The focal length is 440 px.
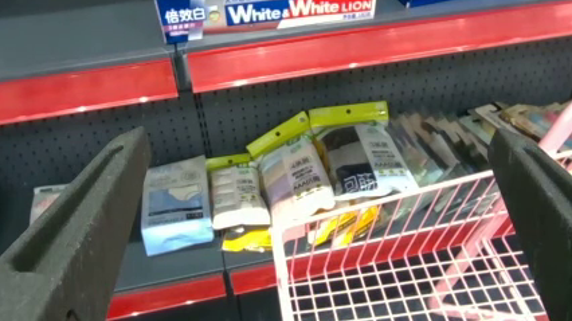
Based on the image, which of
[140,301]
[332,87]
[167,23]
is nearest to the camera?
[167,23]

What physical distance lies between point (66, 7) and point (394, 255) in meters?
0.64

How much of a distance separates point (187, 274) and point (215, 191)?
6.50 inches

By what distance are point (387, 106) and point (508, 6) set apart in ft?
1.48

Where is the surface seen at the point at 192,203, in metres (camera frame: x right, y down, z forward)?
(-0.169, 0.078, 0.802)

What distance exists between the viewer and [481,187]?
83.5 centimetres

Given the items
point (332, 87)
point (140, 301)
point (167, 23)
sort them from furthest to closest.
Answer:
point (332, 87) > point (140, 301) > point (167, 23)

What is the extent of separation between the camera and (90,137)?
0.86 m

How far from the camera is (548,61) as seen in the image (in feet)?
3.26

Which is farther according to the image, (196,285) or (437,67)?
(437,67)

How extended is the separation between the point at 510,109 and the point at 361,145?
43.6 centimetres

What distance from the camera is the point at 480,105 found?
40.83 inches

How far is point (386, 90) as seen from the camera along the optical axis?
0.94 metres

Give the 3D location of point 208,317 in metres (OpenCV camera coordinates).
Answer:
(-0.200, 0.405, 1.143)

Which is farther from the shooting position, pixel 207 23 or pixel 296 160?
pixel 296 160

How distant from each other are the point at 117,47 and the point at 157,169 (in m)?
0.44

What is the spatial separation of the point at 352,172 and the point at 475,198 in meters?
0.26

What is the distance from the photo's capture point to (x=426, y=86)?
3.147 feet

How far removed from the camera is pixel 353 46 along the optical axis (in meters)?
0.47

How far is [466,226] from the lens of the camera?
0.79 metres

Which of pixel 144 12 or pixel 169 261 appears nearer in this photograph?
pixel 144 12

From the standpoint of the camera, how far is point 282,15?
453mm

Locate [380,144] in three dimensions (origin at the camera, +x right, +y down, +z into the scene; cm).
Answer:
(17.8, -3.1, 83.8)
